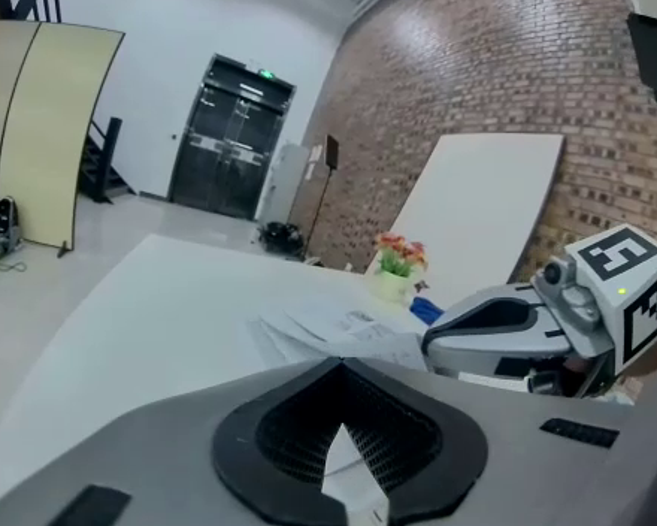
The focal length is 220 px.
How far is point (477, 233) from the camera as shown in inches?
41.69

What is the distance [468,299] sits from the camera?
7.45 inches

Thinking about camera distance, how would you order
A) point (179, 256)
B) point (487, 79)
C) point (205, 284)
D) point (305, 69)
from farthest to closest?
point (305, 69) > point (487, 79) > point (179, 256) > point (205, 284)

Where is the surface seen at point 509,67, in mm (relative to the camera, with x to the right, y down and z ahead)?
(1292, -1377, 991)

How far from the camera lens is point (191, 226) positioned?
133.38 inches

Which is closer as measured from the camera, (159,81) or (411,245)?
(411,245)

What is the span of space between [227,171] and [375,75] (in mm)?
3541

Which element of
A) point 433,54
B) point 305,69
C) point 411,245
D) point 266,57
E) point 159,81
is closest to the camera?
point 411,245

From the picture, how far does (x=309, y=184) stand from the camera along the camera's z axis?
12.519 ft

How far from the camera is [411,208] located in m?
1.503

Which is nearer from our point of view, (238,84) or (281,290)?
(281,290)

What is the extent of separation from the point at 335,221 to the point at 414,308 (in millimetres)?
2317

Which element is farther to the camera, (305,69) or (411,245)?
(305,69)

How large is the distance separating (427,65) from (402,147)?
99.1 centimetres

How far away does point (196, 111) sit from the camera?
3.711 metres

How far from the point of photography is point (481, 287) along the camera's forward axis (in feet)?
3.139

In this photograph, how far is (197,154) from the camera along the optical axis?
4102 millimetres

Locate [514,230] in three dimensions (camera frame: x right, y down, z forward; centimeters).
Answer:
(89.6, -14.3, 89.3)

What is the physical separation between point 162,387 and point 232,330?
132mm

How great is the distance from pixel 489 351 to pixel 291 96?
5748mm

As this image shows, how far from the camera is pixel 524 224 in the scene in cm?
85.6

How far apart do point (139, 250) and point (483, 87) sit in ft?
7.152

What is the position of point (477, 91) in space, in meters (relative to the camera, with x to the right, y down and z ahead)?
(1.132, -1.296, 1.251)
